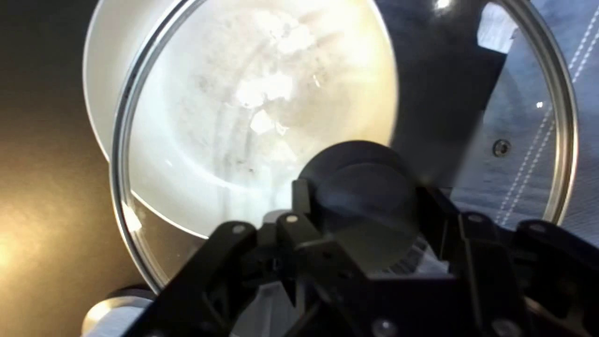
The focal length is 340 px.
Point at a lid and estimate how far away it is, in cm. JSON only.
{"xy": [267, 80], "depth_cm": 33.6}
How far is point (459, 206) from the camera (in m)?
0.358
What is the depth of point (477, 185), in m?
0.349
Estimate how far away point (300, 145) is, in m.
0.345
